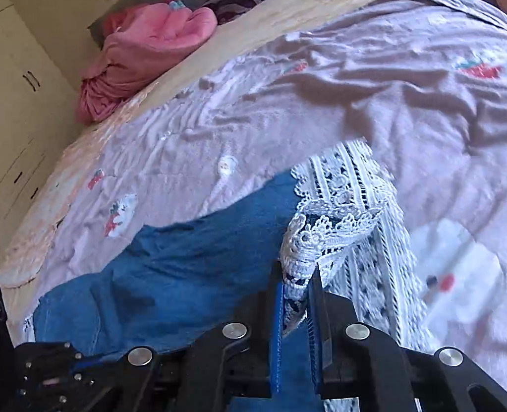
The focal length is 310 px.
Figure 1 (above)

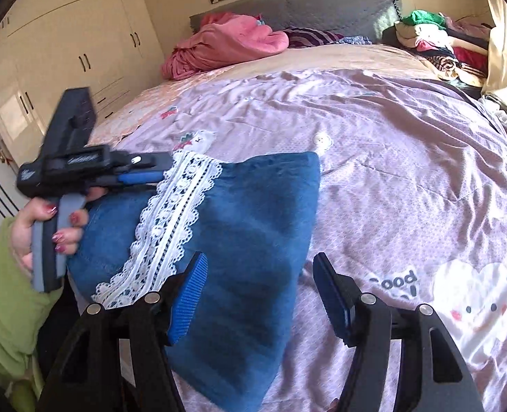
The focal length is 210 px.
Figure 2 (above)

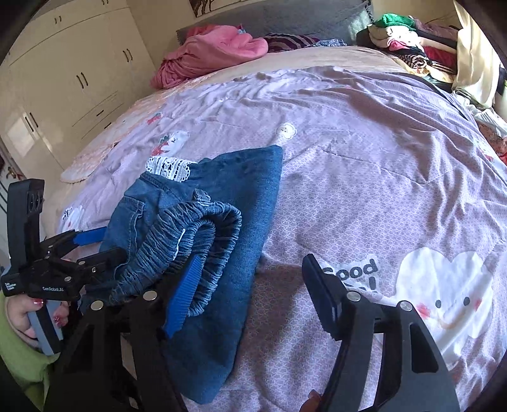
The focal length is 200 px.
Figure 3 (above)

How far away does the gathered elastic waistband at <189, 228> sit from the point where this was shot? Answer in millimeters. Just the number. 135
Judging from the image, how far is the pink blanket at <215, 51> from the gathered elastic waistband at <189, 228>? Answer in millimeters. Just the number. 1284
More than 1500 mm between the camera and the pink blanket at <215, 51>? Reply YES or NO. NO
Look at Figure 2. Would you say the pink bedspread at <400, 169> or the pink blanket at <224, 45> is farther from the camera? pink blanket
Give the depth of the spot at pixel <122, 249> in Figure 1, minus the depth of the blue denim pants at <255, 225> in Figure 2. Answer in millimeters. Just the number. 235
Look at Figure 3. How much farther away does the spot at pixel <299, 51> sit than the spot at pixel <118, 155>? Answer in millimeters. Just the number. 577
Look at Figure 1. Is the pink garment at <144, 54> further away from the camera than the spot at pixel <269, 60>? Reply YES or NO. YES
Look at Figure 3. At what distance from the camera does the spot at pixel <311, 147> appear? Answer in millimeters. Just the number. 225
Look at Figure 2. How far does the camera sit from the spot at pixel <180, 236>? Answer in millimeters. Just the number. 188
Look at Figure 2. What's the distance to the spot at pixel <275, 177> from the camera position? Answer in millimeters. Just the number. 195
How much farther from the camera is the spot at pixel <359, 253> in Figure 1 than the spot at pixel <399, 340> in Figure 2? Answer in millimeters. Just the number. 105
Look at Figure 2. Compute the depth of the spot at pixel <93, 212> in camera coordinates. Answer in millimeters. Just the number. 229
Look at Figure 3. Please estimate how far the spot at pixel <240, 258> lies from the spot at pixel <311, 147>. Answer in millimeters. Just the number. 163
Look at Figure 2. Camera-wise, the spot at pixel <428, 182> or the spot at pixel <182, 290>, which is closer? spot at pixel <182, 290>
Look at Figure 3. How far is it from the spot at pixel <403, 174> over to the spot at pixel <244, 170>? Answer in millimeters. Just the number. 166
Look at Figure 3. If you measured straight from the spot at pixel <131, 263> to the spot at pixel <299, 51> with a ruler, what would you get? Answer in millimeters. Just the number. 1476
